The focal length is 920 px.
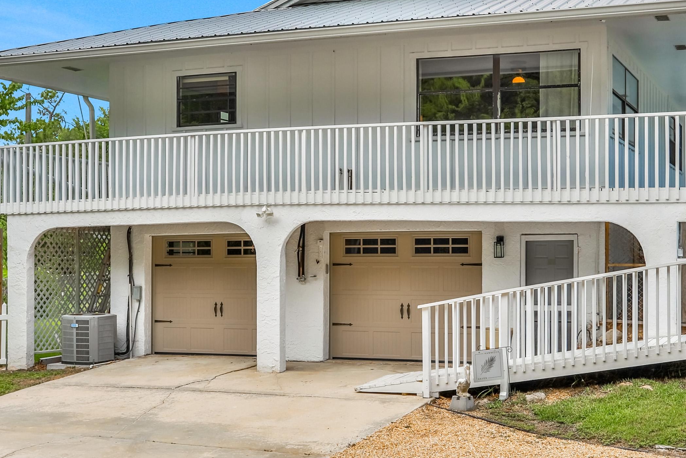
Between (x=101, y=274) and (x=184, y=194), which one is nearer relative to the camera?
(x=184, y=194)

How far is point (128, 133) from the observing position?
15.8m

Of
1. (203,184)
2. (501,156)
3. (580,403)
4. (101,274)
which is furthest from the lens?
(101,274)

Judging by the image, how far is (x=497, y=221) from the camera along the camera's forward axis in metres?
12.5

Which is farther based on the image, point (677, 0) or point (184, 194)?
point (184, 194)

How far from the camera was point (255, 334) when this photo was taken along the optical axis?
15.2 m

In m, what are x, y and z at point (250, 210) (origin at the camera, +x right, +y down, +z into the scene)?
(-1.32, -0.27, 13.45)

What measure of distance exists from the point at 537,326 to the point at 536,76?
4.13 meters

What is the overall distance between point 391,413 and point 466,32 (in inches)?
238

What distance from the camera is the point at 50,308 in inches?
622

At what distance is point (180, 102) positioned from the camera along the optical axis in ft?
51.2

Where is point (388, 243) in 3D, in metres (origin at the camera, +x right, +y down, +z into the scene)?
(0.74, 0.24, 14.78)

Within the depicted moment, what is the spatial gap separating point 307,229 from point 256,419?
5.15 meters

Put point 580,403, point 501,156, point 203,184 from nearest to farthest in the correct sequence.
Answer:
1. point 580,403
2. point 501,156
3. point 203,184

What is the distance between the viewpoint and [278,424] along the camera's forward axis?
977 centimetres

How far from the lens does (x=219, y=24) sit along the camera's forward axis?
52.7 ft

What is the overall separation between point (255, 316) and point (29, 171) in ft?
13.8

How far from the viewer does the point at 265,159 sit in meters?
13.7

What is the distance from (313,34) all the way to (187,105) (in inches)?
138

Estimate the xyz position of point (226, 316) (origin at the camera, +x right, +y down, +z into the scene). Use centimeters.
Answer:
(-195, 148, 1573)

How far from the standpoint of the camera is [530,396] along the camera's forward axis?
10127 millimetres

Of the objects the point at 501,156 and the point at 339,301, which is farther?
the point at 339,301

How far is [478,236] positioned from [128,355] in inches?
244
